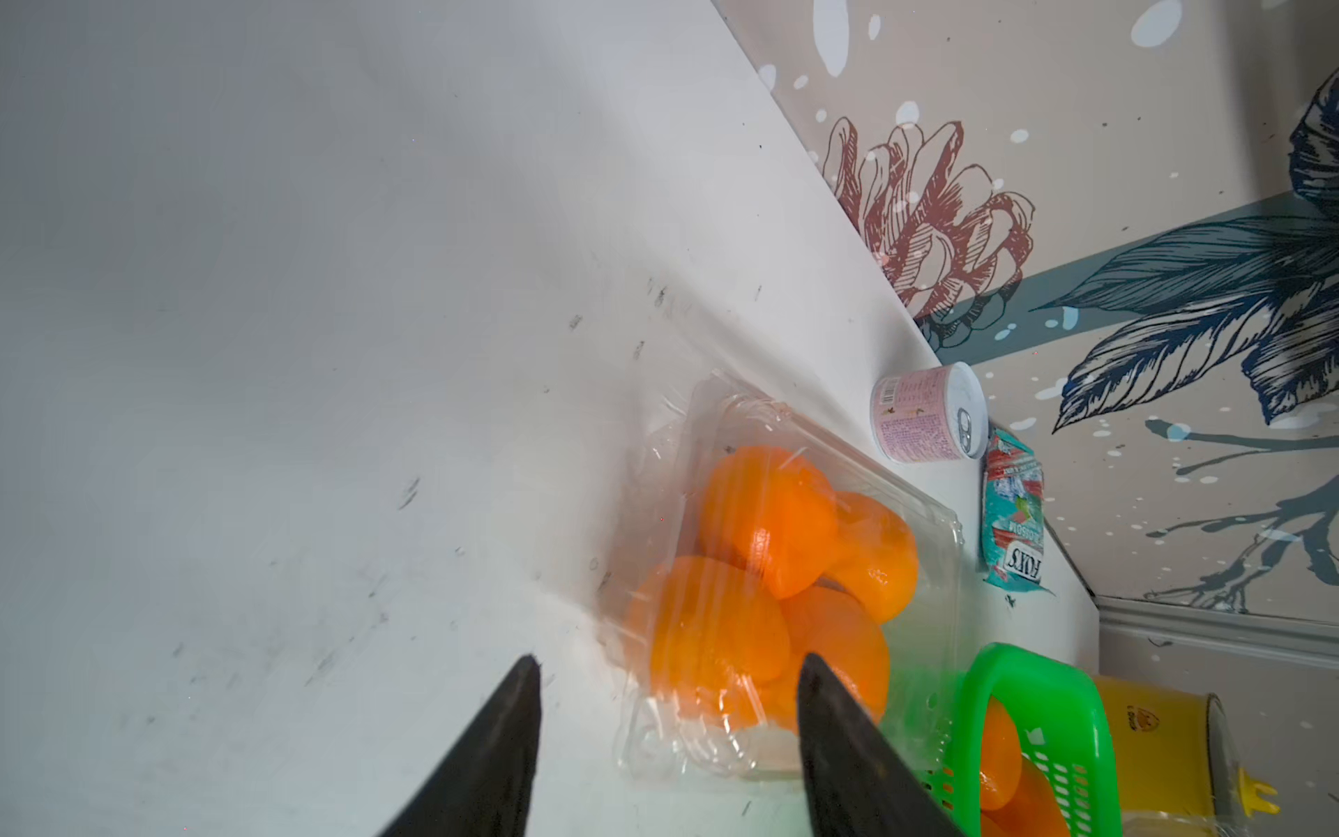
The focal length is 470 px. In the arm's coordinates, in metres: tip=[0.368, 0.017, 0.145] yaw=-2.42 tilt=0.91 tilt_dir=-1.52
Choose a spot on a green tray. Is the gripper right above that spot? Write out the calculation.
Green tray: at (1043, 690)
Spot straight below the gripper: (469, 592)
Gap right in the picture ≈ 0.380 m
Gap up in the picture ≈ -0.091 m
Picture right, in the arm's axes = (cos(yaw), sin(yaw)) = (cos(-2.42), sin(-2.42)) = (-0.751, -0.661)
Picture up, in the arm's axes = (-sin(yaw), cos(yaw)) = (0.661, -0.751)
Move = gap right × picture right + gap up × picture up = 0.380 × (-0.751, -0.661) + (-0.091) × (0.661, -0.751) = (-0.346, -0.183) m
Target = tip + move = (0.368, 0.017) + (-0.346, -0.183) = (0.022, -0.166) m
Length of the move = √((-0.346)² + (-0.183)²) = 0.391 m
Lined up (within 0.02 m)? 0.391 ≥ 0.02, so no
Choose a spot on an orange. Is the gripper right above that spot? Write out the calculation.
Orange: at (769, 501)
Spot straight below the gripper: (469, 592)
Gap right in the picture ≈ 0.117 m
Gap up in the picture ≈ 0.034 m
Picture right, in the arm's axes = (cos(yaw), sin(yaw)) = (cos(-2.42), sin(-2.42)) = (-0.751, -0.661)
Picture up, in the arm's axes = (-sin(yaw), cos(yaw)) = (0.661, -0.751)
Move = gap right × picture right + gap up × picture up = 0.117 × (-0.751, -0.661) + 0.034 × (0.661, -0.751) = (-0.065, -0.103) m
Target = tip + move = (0.368, 0.017) + (-0.065, -0.103) = (0.303, -0.086) m
Length of the move = √((-0.065)² + (-0.103)²) = 0.122 m
Lined up (within 0.02 m)? 0.122 ≥ 0.02, so no
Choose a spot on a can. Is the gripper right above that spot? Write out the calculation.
Can: at (927, 408)
Spot straight below the gripper: (469, 592)
Gap right in the picture ≈ 0.321 m
Gap up in the picture ≈ 0.103 m
Picture right, in the arm's axes = (cos(yaw), sin(yaw)) = (cos(-2.42), sin(-2.42)) = (-0.751, -0.661)
Picture up, in the arm's axes = (-sin(yaw), cos(yaw)) = (0.661, -0.751)
Move = gap right × picture right + gap up × picture up = 0.321 × (-0.751, -0.661) + 0.103 × (0.661, -0.751) = (-0.173, -0.290) m
Target = tip + move = (0.368, 0.017) + (-0.173, -0.290) = (0.195, -0.273) m
Length of the move = √((-0.173)² + (-0.290)²) = 0.338 m
Lined up (within 0.02 m)? 0.338 ≥ 0.02, so no
